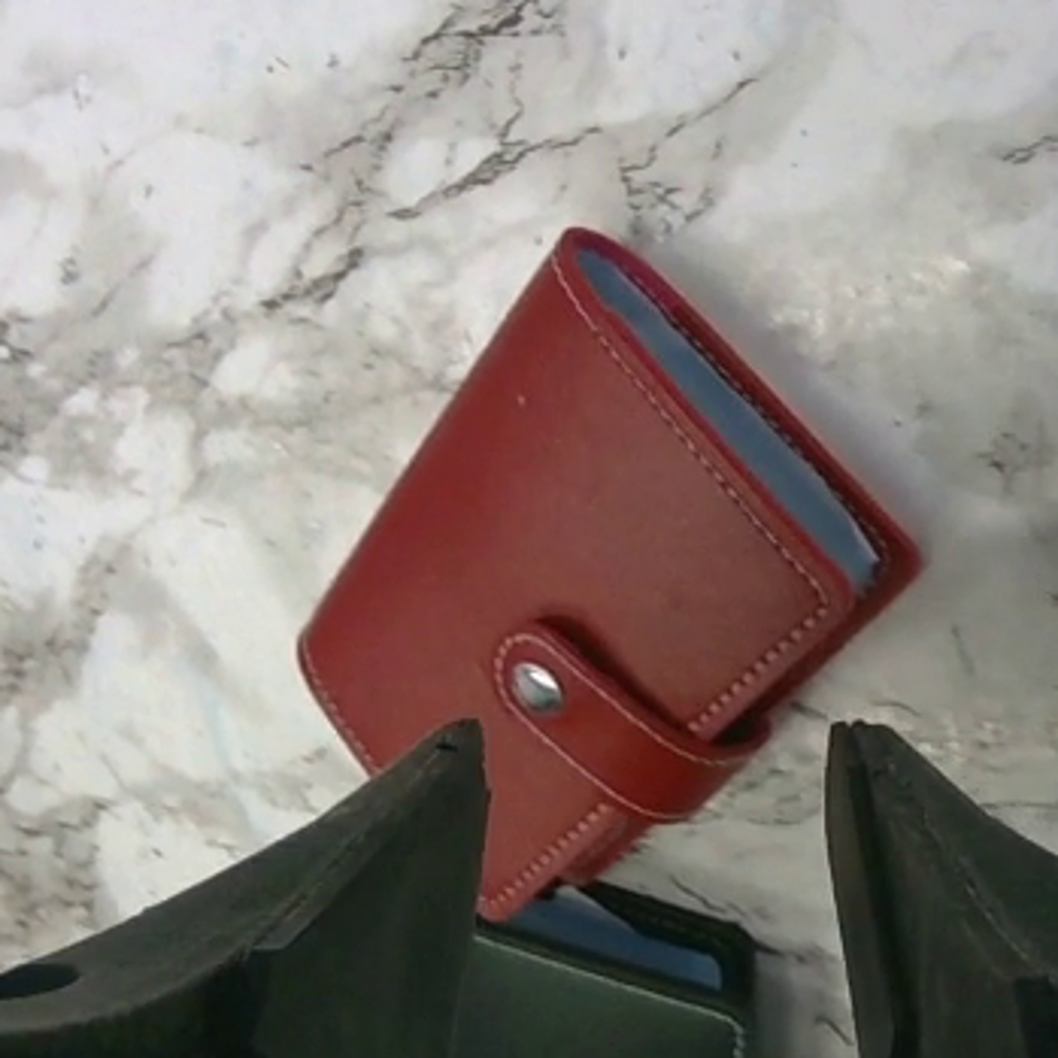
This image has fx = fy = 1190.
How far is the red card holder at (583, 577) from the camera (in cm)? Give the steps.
Actual size ≈ 7.7 cm
Edges: (421, 442), (741, 762)
Apparent size = √((741 - 421)² + (762 - 442)²) = 453 px
Depth = focal length × actual size / apparent size = 1190 × 7.7 / 453 = 20.2 cm
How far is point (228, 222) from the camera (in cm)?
23.8
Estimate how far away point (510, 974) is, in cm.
23.1
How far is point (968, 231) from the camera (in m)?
0.169
